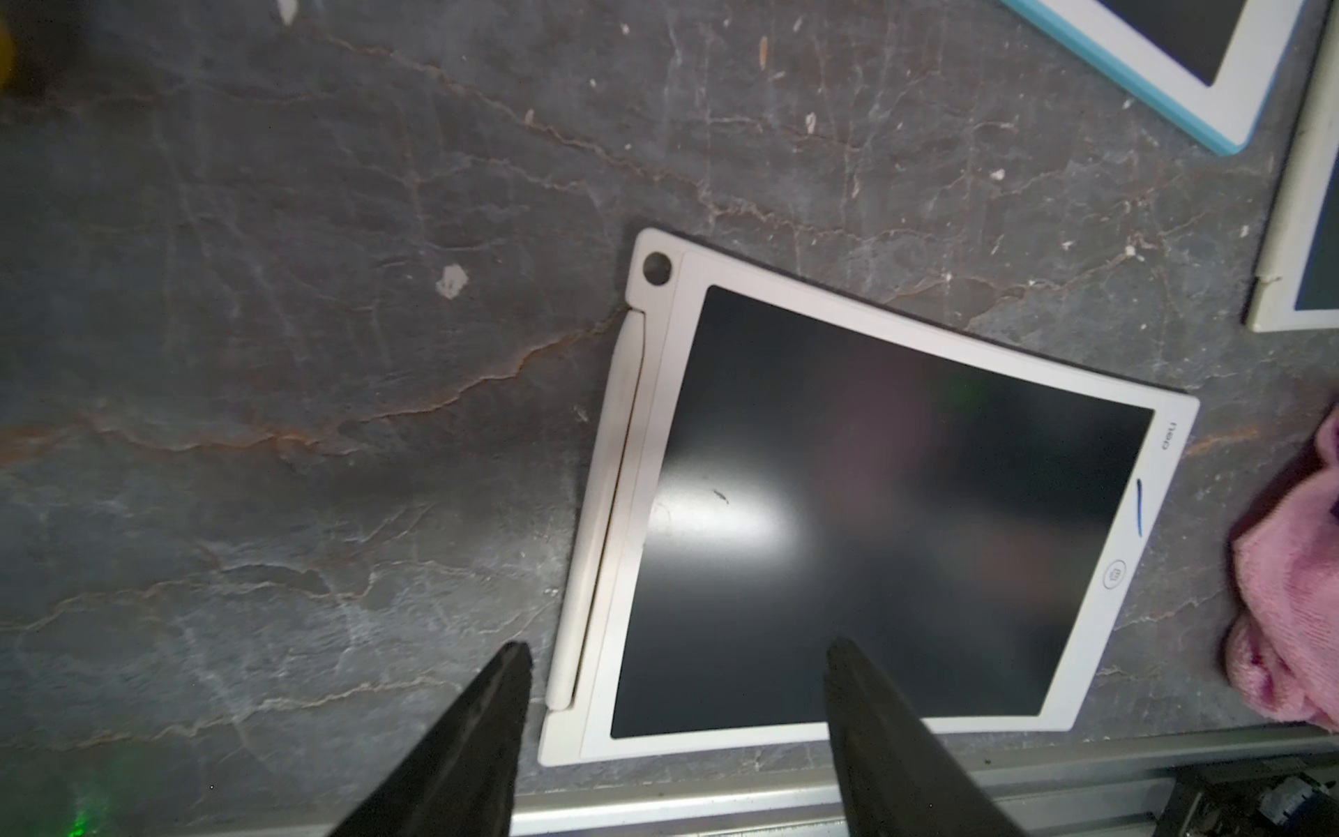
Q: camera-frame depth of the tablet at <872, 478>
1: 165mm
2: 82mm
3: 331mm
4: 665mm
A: 1
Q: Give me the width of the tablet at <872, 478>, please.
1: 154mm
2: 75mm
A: 1
